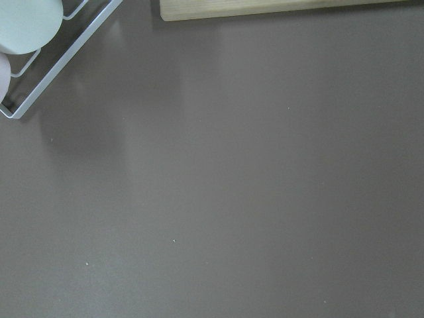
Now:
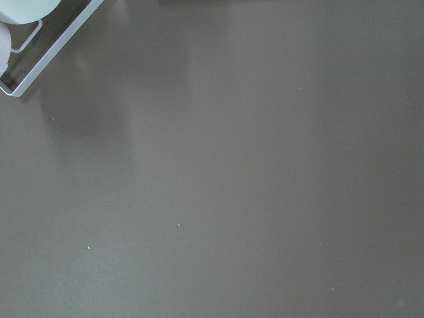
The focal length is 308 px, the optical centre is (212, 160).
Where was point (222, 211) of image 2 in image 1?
[216, 226]
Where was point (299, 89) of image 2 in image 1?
[289, 108]
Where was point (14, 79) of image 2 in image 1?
[14, 101]
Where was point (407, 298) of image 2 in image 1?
[398, 310]
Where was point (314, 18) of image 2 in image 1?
[301, 41]
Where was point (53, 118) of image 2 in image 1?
[52, 139]
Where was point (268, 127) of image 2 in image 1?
[259, 145]
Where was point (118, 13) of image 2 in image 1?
[114, 38]
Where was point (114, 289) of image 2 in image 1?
[112, 304]
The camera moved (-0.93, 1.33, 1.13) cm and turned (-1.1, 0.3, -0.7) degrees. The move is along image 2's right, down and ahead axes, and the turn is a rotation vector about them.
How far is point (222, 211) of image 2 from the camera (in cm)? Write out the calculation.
In image 1: (216, 226)
Lens distortion: small
With the camera's turn undone = (216, 226) rotated by (1.1, -0.3, 0.7) degrees = (214, 220)
Parallax in y = 220 - 211 = 9 px, too small to triangulate
Depth ≈ 35.0 cm
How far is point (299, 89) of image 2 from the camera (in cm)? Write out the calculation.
In image 1: (289, 108)
Lens distortion: small
With the camera's turn undone = (289, 108) rotated by (1.1, -0.3, 0.7) degrees = (288, 103)
Parallax in y = 103 - 89 = 14 px
Pixels from centre = 103 - 160 = -57 px
Depth = (focal length · move down - pixels from centre · move ahead) / parallax = (308 · 1.33 - (-57) · 1.13) / 14 = (409.64 - (-64.41)) / 14 = 474.05 / 14 = 33.9 cm
